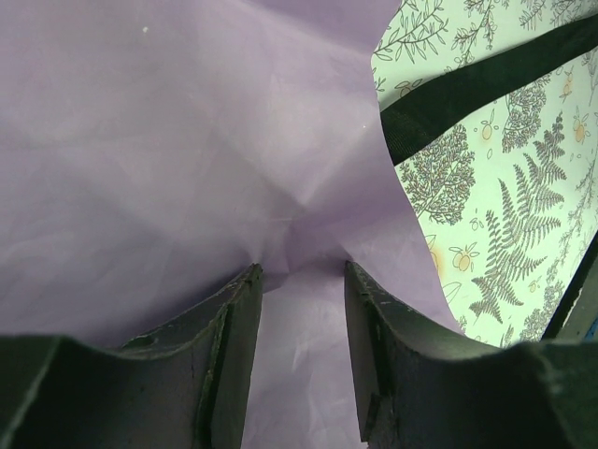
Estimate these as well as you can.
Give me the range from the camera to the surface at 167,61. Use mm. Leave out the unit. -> 117
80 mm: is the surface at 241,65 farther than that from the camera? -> Yes.
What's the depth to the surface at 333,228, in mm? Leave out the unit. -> 157
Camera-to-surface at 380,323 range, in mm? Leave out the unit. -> 87
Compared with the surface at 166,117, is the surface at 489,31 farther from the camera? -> Yes.
